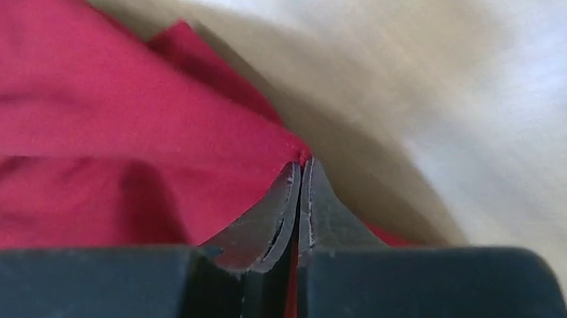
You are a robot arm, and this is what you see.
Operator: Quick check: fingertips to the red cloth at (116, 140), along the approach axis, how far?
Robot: Roughly 27 mm.
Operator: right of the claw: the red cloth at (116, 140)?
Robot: no
